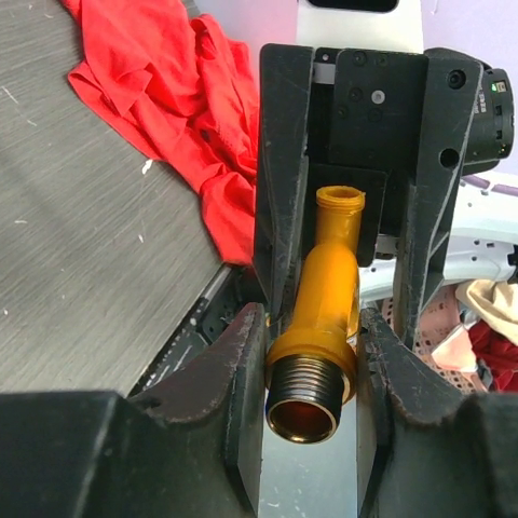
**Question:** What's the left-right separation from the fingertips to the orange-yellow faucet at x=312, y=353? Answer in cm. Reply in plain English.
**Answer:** Close to 0.2 cm to the right.

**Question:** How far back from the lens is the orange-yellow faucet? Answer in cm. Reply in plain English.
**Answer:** 12.5 cm or so.

